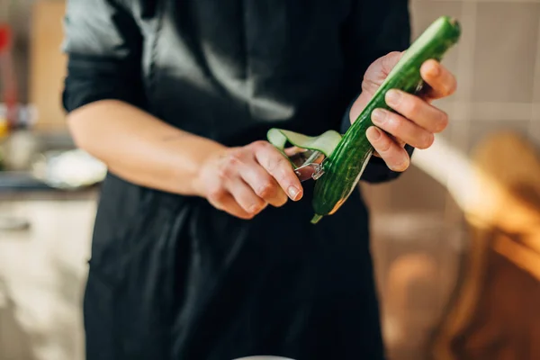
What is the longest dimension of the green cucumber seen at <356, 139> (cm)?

Approximately 24.1 cm

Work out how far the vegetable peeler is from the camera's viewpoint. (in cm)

Approximately 82.6 cm

